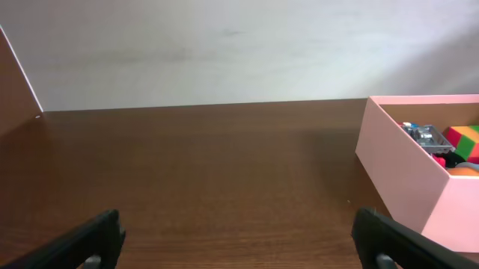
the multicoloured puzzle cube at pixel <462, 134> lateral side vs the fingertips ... Right.
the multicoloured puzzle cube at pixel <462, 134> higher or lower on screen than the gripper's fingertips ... Higher.
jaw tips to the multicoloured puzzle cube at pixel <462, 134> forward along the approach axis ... 246 millimeters.
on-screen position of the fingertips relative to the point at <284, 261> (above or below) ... Above.
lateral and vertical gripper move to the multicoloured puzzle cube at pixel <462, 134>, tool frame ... Right by 326 millimeters, down by 82 millimeters.
